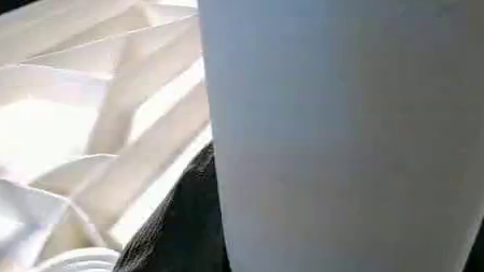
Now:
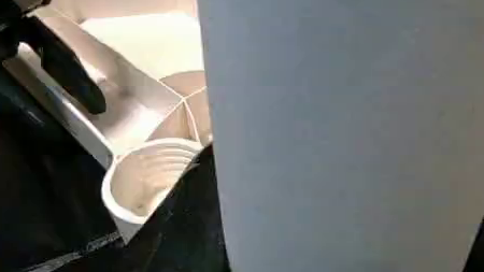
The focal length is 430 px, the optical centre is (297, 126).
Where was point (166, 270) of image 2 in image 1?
on the gripper
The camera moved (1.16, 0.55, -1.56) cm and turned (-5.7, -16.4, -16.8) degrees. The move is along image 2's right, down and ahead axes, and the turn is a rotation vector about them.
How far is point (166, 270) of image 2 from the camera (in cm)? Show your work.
Match in image 1: it moves with the camera, so can't triangulate
Depth ≈ 6.3 cm
